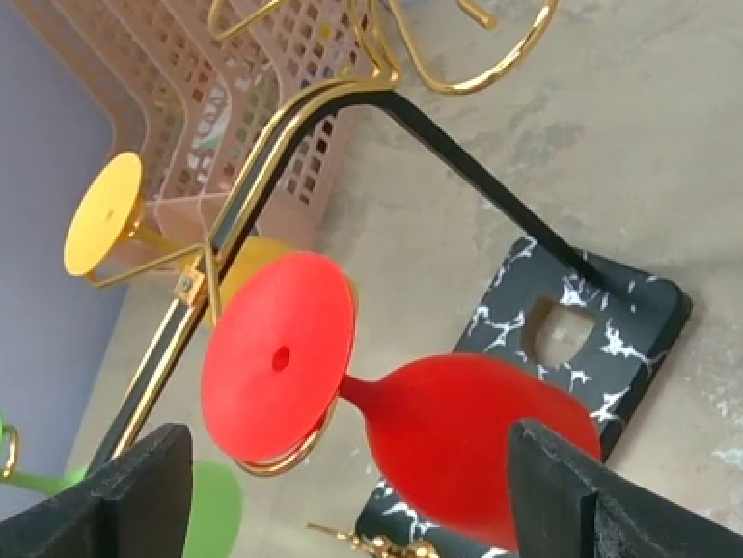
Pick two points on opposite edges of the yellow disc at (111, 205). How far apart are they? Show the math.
Actual span ≈ 7.3 cm
Opposite edges: (67, 272), (140, 163)
Apparent span = √((140 - 67)² + (272 - 163)²) = 131 px
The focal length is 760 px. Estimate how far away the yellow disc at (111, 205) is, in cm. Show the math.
Distance = focal length × actual span / apparent span = 760 × 7.3 / 131 = 42.4 cm
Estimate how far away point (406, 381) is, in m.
0.313
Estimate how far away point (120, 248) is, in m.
0.397
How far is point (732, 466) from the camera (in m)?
0.430
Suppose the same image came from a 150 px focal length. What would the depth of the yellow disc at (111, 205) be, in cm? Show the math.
Distance = focal length × actual span / apparent span = 150 × 7.3 / 131 = 8.4 cm
